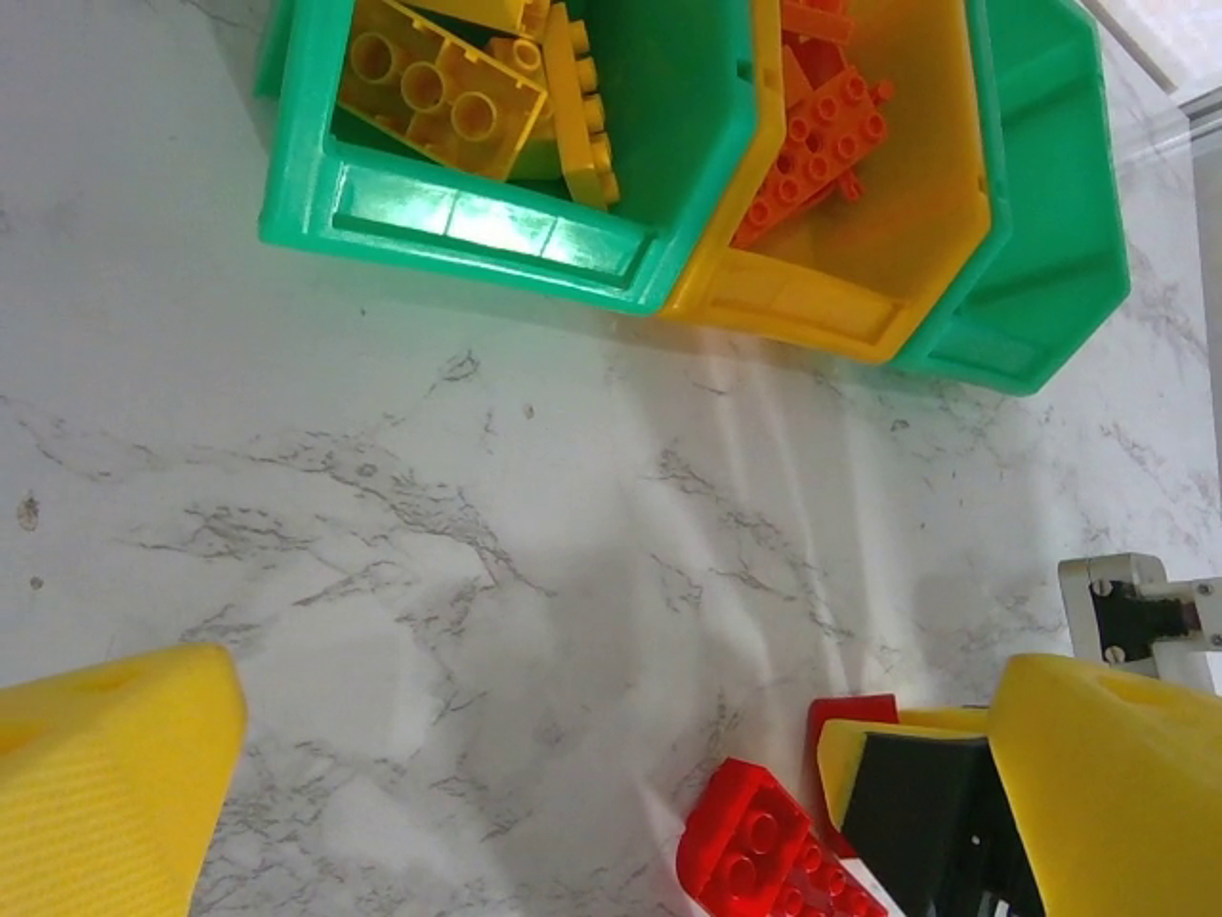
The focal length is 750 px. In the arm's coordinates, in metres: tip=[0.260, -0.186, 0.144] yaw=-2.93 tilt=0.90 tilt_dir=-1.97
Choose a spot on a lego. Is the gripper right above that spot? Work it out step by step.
Lego: pixel (430, 90)
Where the gripper would land: (327, 634)
Gap right in the image: about 0.008 m
Gap up in the image: about 0.151 m
Image right, in the arm's axes = (cos(yaw), sin(yaw)) = (cos(-2.93), sin(-2.93)) = (-0.978, -0.210)
Image up, in the arm's axes = (-sin(yaw), cos(yaw)) = (0.210, -0.978)
Move = gap right * image right + gap up * image up = 0.008 * (-0.978, -0.210) + 0.151 * (0.210, -0.978) = (0.024, -0.149) m
Goal = tip + move = (0.260, -0.186) + (0.024, -0.149) = (0.284, -0.335) m
Distance to move = sqrt(0.024^2 + (-0.149)^2) = 0.151 m
Lined up (within 0.02 m)? 0.151 >= 0.02, so no
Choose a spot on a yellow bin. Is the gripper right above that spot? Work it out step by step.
Yellow bin: pixel (871, 266)
Where the gripper would land: (327, 634)
Gap right in the image: about 0.197 m
Gap up in the image: about 0.148 m
Image right, in the arm's axes = (cos(yaw), sin(yaw)) = (cos(-2.93), sin(-2.93)) = (-0.978, -0.210)
Image up, in the arm's axes = (-sin(yaw), cos(yaw)) = (0.210, -0.978)
Move = gap right * image right + gap up * image up = 0.197 * (-0.978, -0.210) + 0.148 * (0.210, -0.978) = (-0.162, -0.186) m
Goal = tip + move = (0.260, -0.186) + (-0.162, -0.186) = (0.098, -0.372) m
Distance to move = sqrt((-0.162)^2 + (-0.186)^2) = 0.247 m
Lined up (within 0.02 m)? 0.247 >= 0.02, so no
